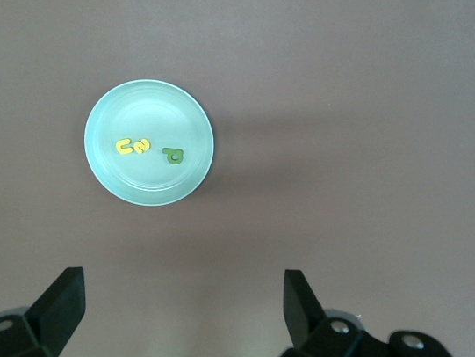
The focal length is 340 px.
the blue plate at 148,133 width, estimated: 20 centimeters
